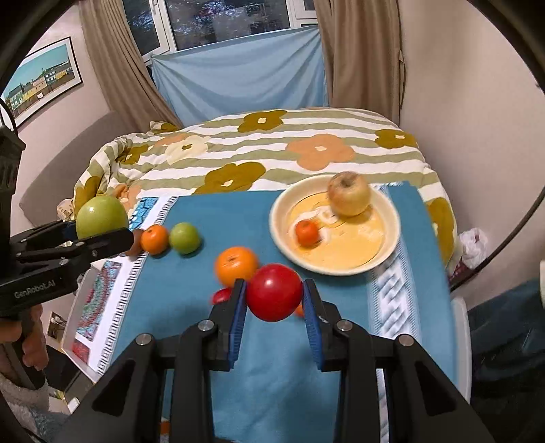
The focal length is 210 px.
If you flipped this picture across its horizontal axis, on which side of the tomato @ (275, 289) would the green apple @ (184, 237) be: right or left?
left

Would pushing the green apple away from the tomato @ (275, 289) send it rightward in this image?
no

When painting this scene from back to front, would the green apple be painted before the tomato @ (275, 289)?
yes

